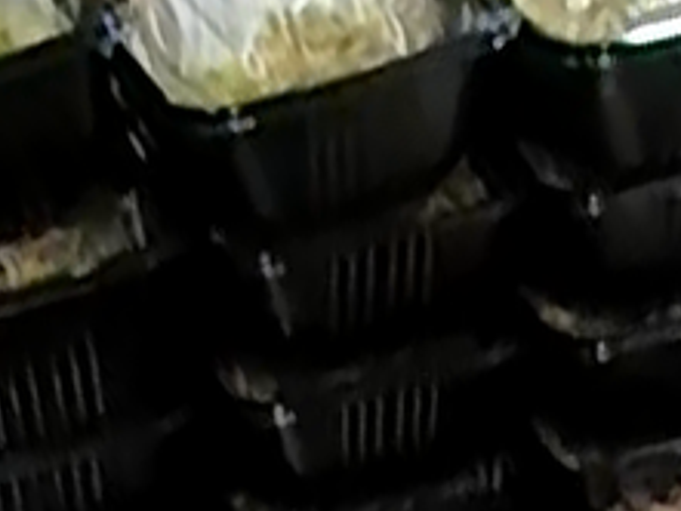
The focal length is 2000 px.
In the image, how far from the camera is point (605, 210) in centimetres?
68.8

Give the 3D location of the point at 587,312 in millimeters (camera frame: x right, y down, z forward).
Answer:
(87, 20, 707)

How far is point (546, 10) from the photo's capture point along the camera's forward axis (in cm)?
68.8

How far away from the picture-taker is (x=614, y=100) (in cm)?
64.6

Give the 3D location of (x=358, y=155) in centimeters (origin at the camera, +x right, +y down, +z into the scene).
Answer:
(0.6, -3.2, 64.2)

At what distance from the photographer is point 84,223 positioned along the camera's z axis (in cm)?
63.7

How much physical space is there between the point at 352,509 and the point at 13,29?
0.212m

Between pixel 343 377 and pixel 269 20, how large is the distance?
127 millimetres

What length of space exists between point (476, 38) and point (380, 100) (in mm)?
36

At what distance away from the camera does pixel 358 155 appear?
0.642m

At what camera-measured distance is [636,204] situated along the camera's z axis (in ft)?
2.266

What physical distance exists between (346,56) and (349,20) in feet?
0.058

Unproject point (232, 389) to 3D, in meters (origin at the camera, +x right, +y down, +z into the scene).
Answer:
(-0.036, 0.045, 0.670)

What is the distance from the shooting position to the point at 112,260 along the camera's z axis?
61.9cm

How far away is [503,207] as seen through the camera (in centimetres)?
67.1

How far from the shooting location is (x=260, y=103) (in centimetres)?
61.5
